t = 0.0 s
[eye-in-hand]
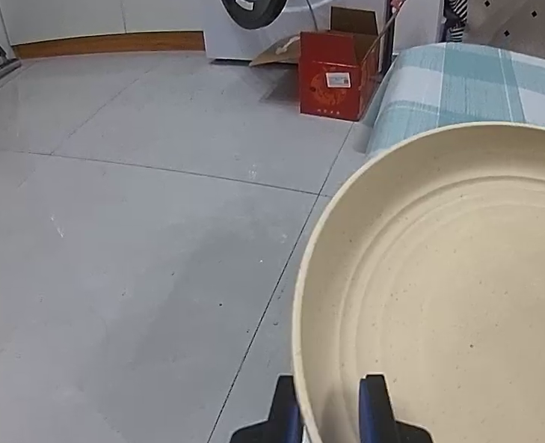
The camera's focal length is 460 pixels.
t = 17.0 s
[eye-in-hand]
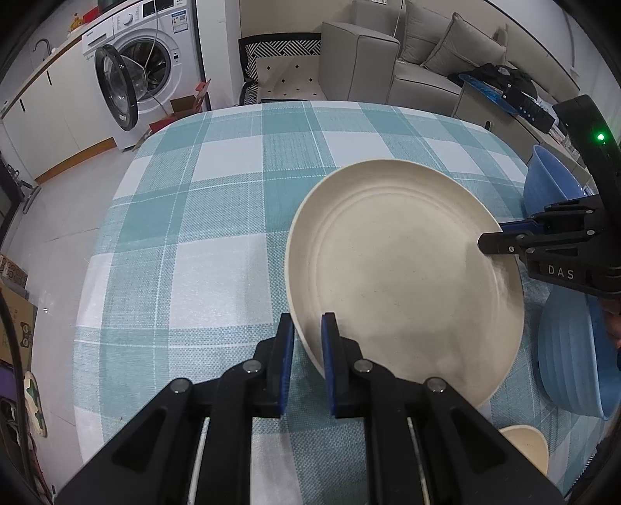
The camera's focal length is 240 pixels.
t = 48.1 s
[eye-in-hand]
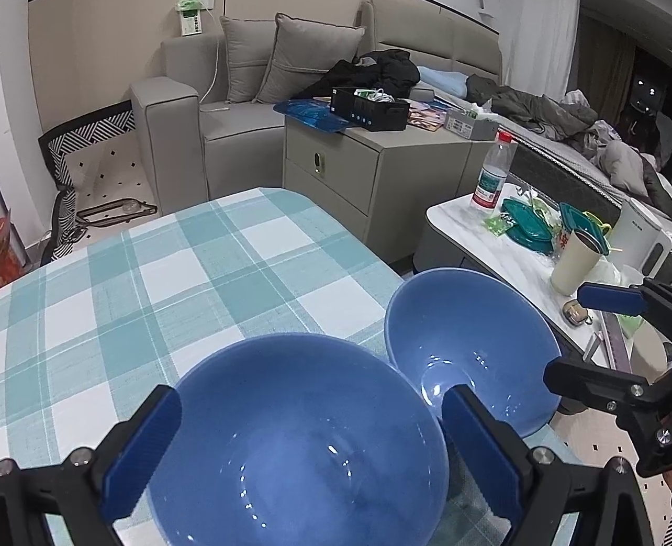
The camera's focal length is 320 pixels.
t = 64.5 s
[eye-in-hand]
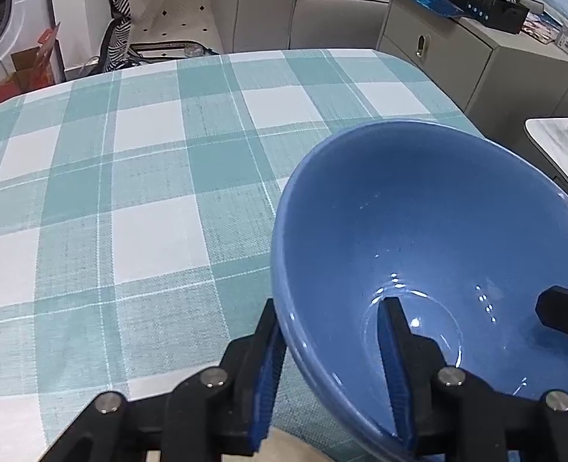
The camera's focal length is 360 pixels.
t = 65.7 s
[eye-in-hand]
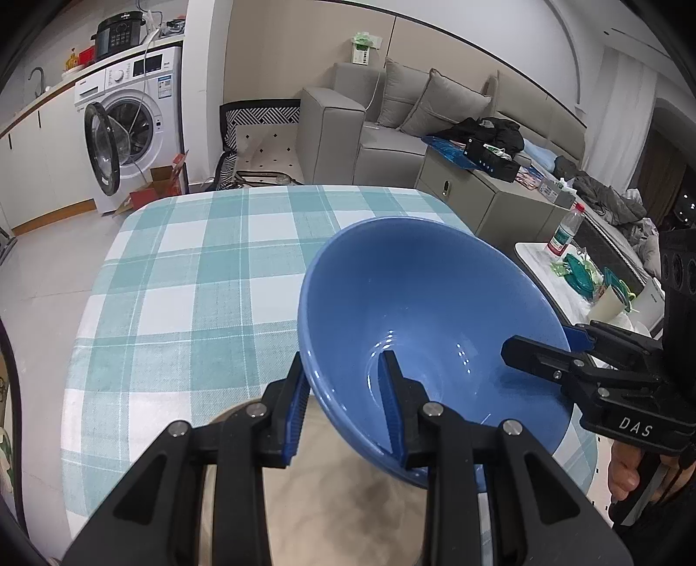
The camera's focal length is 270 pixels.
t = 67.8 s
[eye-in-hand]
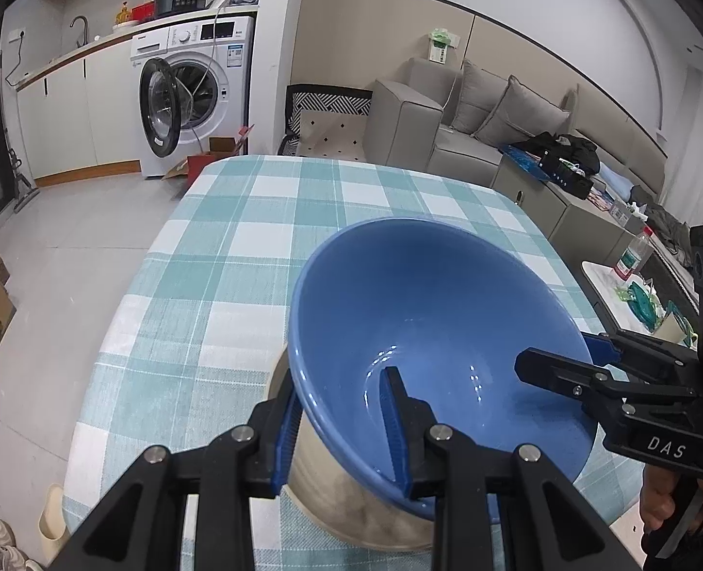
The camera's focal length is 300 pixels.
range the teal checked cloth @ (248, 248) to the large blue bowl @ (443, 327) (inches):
10
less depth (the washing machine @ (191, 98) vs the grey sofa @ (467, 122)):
washing machine
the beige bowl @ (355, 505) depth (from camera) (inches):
6
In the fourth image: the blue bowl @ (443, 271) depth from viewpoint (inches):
7
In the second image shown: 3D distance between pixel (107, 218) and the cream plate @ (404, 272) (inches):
12
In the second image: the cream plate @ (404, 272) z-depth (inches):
6
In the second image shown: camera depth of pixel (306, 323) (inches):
5
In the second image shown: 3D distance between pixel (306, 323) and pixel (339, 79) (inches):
47
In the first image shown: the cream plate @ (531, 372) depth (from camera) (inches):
5
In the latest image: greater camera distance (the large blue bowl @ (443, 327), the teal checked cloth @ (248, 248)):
teal checked cloth
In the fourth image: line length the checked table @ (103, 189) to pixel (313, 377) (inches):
11
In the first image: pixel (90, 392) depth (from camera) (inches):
27
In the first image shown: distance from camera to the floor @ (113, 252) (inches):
36
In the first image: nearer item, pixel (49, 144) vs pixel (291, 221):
pixel (291, 221)
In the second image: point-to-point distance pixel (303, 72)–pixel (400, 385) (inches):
71
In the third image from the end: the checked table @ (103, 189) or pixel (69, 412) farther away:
checked table @ (103, 189)
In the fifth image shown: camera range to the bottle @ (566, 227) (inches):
24
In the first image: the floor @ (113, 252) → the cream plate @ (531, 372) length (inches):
35
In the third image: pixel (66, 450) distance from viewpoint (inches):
7
